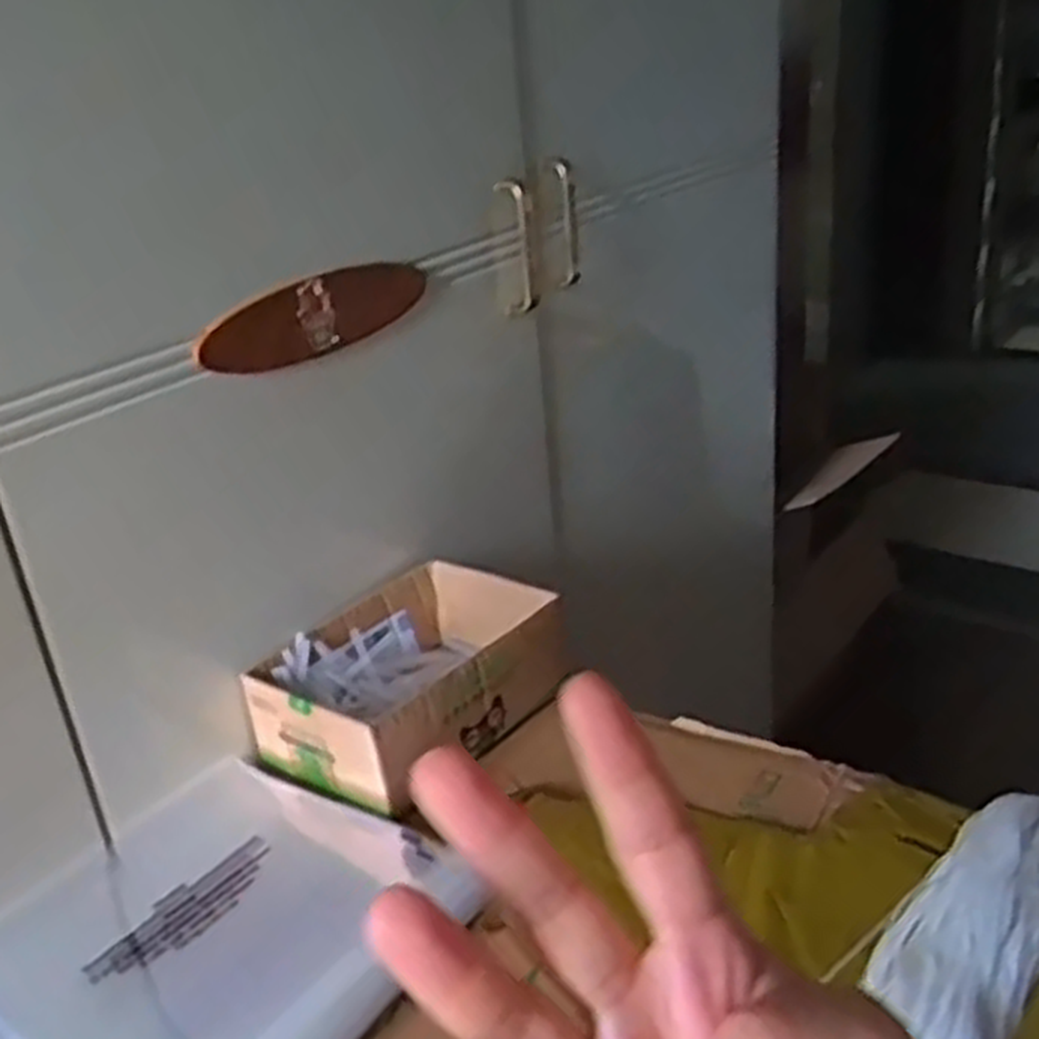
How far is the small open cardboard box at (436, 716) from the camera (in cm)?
72.4
